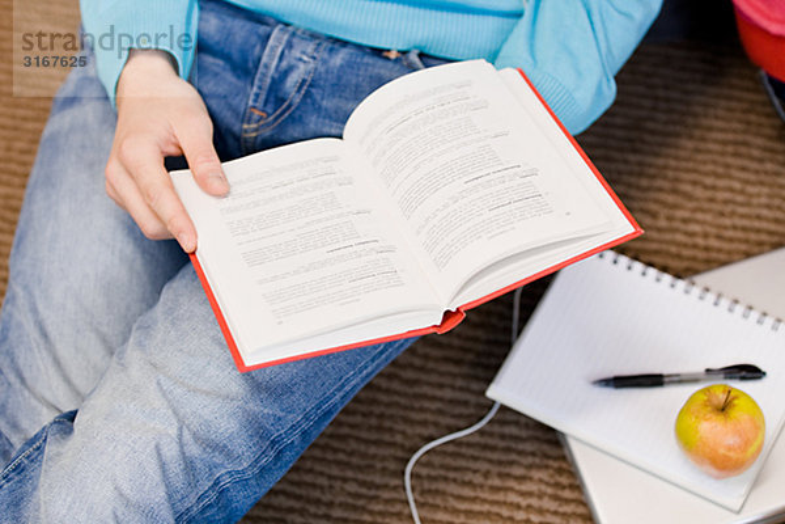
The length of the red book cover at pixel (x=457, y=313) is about 28 centimeters.
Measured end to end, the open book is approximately 27 centimeters.
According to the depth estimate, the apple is 88 centimeters from the camera.
